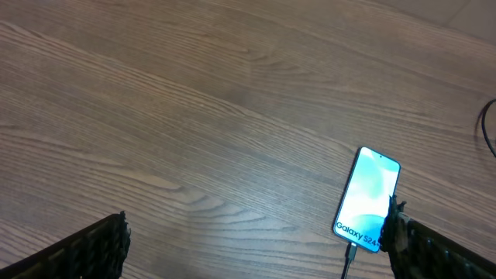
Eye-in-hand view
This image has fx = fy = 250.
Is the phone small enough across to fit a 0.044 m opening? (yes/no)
no
